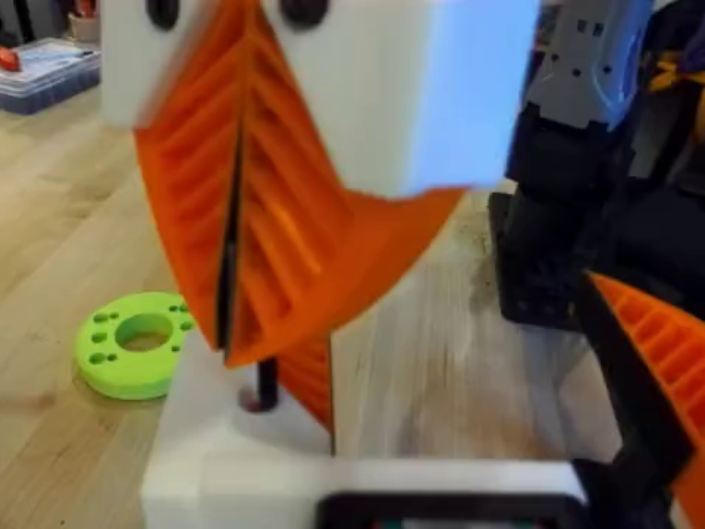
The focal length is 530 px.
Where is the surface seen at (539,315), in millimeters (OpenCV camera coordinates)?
(146, 40, 426)

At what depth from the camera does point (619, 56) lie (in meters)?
0.369

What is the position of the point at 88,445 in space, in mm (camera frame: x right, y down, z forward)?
(-155, 107, 306)

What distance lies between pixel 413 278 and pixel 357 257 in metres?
0.366

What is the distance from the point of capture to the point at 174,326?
1.199ft

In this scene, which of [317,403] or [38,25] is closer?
[317,403]

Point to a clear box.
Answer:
[15, 80]

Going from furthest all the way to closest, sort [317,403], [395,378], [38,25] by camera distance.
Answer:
[38,25], [395,378], [317,403]

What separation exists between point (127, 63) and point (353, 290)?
0.084m

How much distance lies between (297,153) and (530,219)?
38.8 centimetres

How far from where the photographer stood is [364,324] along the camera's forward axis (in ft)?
1.362

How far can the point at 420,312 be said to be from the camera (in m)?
0.434

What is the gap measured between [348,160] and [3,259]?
44.7 cm

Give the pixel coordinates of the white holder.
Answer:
(234,450)

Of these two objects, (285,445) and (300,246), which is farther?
(285,445)

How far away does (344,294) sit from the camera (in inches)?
4.37

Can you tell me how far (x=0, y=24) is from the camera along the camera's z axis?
7.725 feet

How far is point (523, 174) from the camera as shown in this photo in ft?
1.429

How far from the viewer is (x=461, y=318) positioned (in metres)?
0.434
